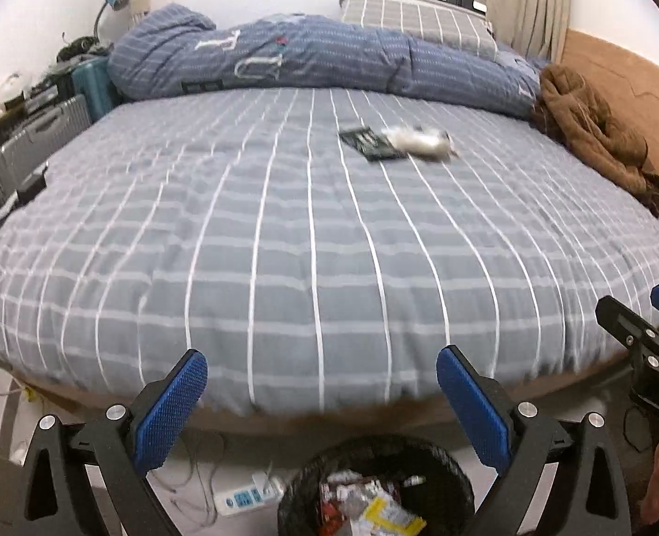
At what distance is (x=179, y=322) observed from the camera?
0.605 ft

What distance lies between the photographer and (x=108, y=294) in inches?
7.59

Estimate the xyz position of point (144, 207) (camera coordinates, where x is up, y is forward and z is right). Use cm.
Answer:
(7.0, 27.2, -20.9)

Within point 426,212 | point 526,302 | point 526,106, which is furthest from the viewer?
point 526,106

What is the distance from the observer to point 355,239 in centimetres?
24.5

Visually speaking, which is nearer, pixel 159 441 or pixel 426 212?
pixel 159 441

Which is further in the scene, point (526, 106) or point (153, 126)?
point (526, 106)

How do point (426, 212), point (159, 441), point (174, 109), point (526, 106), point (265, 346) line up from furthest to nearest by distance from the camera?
point (526, 106) > point (174, 109) > point (426, 212) > point (265, 346) > point (159, 441)

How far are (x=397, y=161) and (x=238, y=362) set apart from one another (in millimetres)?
325

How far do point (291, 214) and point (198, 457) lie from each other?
604 millimetres

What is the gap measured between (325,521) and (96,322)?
0.50 m

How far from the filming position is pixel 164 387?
0.08m

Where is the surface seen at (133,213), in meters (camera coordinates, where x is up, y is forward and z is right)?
(0.063, 0.263, -0.219)

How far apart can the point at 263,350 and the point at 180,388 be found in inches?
3.90

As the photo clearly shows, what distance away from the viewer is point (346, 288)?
0.21 metres

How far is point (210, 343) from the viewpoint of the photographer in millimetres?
183

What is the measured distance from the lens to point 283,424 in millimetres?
305

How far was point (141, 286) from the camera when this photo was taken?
0.20 metres

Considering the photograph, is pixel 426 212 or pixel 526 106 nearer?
pixel 426 212

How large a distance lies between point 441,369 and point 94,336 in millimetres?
255

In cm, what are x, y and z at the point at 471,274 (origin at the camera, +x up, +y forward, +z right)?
(-0.4, 21.8, 11.8)

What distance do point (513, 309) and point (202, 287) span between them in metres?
0.25

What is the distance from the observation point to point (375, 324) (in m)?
0.20
